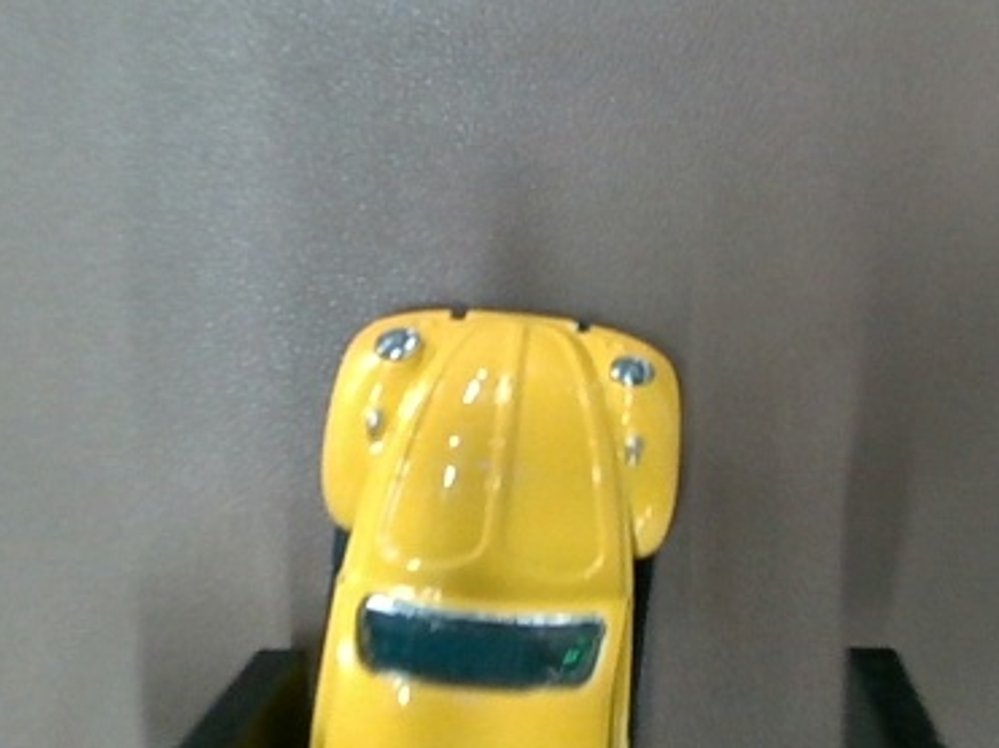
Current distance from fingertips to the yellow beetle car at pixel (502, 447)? About 2.2 in.
